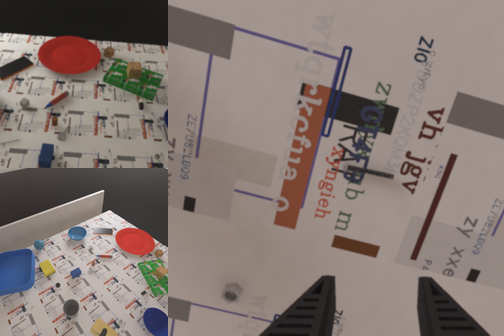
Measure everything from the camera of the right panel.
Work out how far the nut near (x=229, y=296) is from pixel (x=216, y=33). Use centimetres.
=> 13.7
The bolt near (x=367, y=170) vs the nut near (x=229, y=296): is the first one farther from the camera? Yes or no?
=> No
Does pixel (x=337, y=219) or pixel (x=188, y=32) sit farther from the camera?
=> pixel (x=337, y=219)
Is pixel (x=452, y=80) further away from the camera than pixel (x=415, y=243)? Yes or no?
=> No
